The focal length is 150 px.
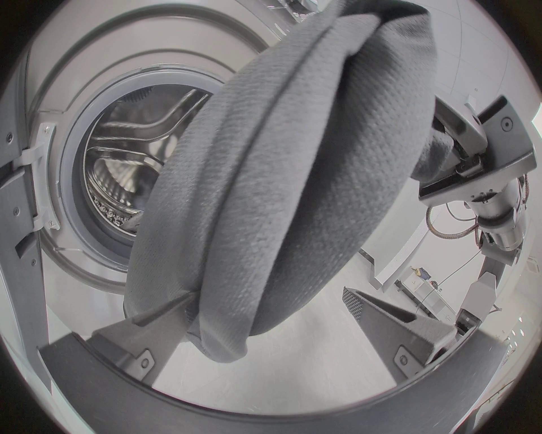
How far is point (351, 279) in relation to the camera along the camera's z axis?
51.58 inches

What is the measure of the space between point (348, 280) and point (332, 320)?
66.7cm

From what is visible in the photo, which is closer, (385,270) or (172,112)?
(172,112)

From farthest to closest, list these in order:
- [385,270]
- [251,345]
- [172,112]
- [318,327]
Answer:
[385,270], [318,327], [251,345], [172,112]

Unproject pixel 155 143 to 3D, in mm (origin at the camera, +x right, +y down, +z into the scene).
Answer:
(-317, -201, 315)

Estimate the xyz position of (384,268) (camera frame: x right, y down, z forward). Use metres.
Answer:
(1.323, 0.609, 1.382)

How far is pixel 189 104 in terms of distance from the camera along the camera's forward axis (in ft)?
1.022

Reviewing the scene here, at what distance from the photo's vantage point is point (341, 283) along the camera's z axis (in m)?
1.161

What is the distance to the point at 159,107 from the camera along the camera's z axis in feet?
0.872

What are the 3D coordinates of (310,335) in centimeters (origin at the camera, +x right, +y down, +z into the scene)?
(19.4, 57.8, 57.4)

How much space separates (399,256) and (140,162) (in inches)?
84.06

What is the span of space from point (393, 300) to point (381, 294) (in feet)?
0.931

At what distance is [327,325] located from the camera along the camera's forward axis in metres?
0.676

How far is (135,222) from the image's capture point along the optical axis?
0.847 feet

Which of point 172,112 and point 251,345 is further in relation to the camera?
point 251,345

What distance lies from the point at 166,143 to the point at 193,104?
130 millimetres

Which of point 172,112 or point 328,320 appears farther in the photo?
point 328,320

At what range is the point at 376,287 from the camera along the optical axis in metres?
1.424

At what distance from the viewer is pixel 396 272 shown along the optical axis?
4.379 ft

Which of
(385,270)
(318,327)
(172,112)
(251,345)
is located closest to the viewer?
(172,112)

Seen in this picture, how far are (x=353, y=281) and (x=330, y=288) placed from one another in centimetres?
48.3

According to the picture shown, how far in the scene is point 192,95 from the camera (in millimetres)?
302

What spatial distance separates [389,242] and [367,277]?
31.20 inches
